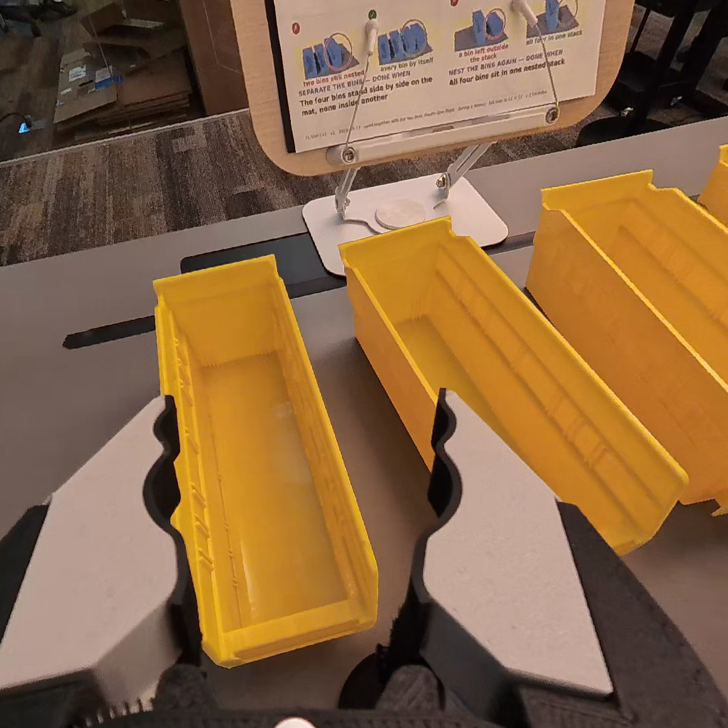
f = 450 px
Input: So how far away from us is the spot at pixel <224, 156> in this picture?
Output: It's 2301 mm away.
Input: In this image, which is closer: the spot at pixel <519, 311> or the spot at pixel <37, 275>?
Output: The spot at pixel <519, 311> is in front.
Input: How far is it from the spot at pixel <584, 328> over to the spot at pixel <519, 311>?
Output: Approximately 106 mm.
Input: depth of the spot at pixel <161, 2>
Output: It's roughly 2594 mm from the lens.
